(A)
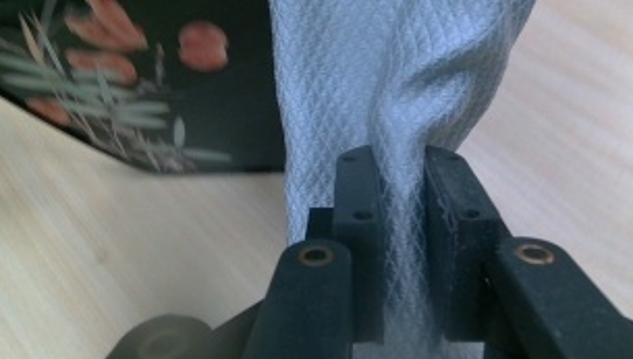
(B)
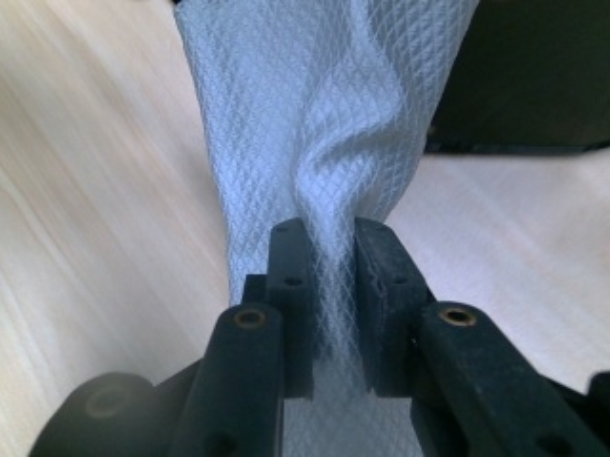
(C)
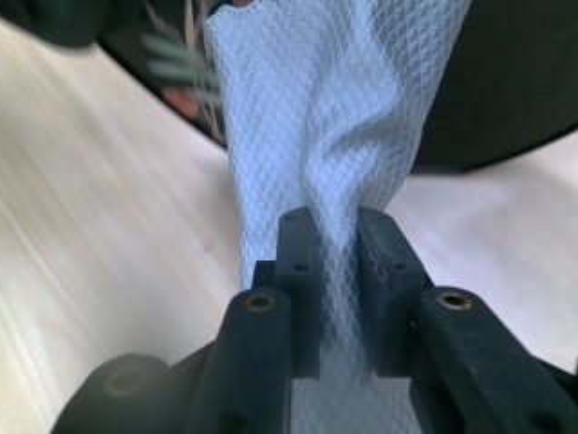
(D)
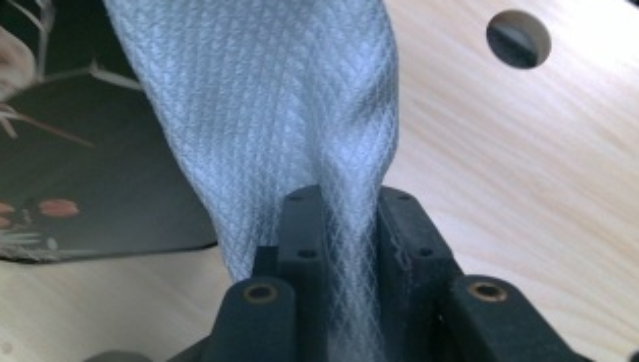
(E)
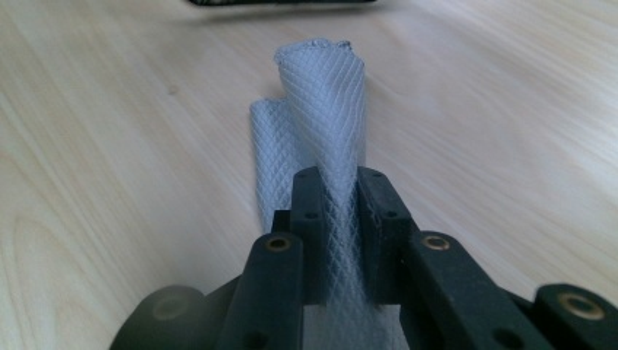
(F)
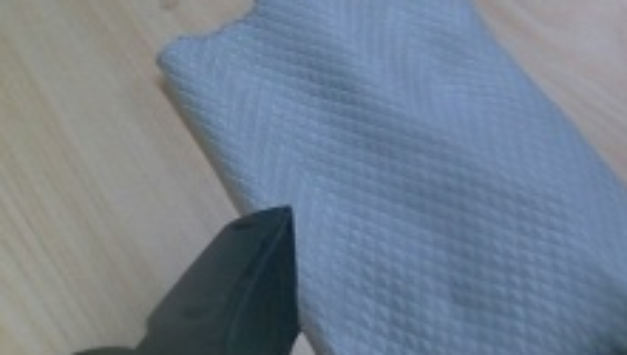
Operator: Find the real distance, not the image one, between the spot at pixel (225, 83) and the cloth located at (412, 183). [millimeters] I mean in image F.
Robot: 59 mm
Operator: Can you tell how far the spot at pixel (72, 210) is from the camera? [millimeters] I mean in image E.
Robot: 128 mm
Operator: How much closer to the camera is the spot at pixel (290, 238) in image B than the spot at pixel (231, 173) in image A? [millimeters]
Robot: 133 mm
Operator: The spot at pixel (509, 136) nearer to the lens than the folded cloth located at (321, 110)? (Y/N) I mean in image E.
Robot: N
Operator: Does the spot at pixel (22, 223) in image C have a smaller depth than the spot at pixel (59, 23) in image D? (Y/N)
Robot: N
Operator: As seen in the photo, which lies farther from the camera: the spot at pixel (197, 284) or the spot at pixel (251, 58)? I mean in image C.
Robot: the spot at pixel (197, 284)
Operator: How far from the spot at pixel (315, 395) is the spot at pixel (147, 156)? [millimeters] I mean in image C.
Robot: 159 mm
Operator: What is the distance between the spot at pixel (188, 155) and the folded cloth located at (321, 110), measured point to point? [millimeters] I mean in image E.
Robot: 67 mm
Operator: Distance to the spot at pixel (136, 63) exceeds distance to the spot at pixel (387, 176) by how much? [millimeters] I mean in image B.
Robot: 93 mm
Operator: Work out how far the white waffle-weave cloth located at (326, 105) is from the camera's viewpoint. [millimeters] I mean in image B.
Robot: 87 mm
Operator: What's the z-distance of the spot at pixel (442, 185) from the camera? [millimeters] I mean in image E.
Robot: 131 mm
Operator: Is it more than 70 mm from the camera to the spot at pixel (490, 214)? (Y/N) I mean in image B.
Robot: Y
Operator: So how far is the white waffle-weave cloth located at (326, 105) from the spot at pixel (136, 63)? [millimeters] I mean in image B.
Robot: 140 mm
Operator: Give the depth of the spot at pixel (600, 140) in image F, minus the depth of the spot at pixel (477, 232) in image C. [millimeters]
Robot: -31 mm
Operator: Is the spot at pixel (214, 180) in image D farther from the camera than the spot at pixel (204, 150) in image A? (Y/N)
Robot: N
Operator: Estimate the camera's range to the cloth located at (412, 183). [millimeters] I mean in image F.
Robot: 135 mm
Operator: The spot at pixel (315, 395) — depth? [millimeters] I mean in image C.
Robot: 85 mm
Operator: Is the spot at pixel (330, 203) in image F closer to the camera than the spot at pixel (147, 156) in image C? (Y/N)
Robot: Y
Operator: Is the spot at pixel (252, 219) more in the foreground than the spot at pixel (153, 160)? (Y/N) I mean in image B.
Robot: Y
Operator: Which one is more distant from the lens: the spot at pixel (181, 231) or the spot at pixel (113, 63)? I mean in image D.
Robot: the spot at pixel (181, 231)
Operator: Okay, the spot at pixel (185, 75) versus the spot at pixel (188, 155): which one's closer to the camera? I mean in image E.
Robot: the spot at pixel (188, 155)
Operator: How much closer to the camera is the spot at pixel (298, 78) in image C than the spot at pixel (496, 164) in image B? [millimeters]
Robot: 64 mm
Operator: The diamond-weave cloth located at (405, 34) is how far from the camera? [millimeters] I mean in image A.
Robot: 94 mm
